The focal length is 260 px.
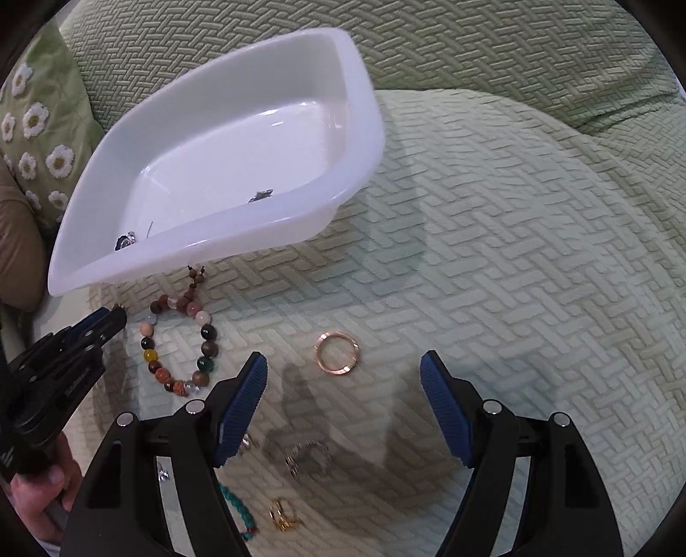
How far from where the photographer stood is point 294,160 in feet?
0.617

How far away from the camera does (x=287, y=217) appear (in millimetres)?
89

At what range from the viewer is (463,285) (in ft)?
0.437

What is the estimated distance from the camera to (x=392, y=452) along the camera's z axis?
112 mm

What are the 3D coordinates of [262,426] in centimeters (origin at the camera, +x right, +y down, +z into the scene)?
(-4.4, 7.7, 12.5)

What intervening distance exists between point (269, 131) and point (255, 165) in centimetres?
4.3

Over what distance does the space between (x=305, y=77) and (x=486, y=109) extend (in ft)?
0.556

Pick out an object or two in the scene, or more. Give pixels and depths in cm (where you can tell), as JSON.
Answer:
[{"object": "rose-gold ring", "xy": [338, 352]}, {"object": "green quilted cover", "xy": [493, 266], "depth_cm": 13.4}]

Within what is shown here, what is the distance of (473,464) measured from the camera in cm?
5.7

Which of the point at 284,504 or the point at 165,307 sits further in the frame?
the point at 165,307

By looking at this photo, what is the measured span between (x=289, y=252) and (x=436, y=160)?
121 millimetres

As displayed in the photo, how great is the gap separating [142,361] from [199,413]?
0.135 metres

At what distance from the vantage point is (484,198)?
0.149 meters

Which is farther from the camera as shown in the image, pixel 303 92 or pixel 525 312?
pixel 303 92

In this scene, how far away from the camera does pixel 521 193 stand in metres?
0.146

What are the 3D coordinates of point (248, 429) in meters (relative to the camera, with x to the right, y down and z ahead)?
(-0.053, 0.081, 0.126)

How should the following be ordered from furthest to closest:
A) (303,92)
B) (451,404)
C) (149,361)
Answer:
(303,92), (149,361), (451,404)

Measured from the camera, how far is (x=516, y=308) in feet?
0.408
